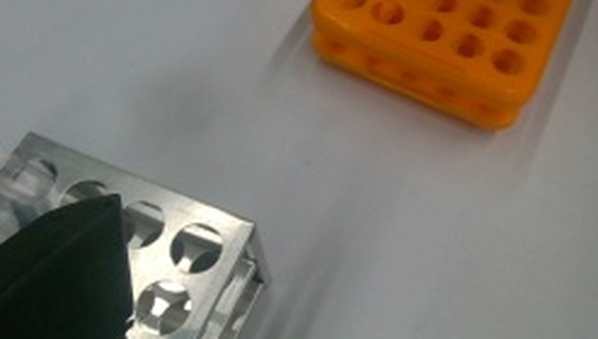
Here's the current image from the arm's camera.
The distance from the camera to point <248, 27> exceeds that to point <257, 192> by 5.2 cm.
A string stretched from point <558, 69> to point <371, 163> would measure 13.7 cm.
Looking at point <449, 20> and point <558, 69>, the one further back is point <558, 69>.
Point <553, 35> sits 26.9 cm from the camera.
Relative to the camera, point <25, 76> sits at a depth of 32.2 cm.
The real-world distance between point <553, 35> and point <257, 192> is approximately 17.7 cm.
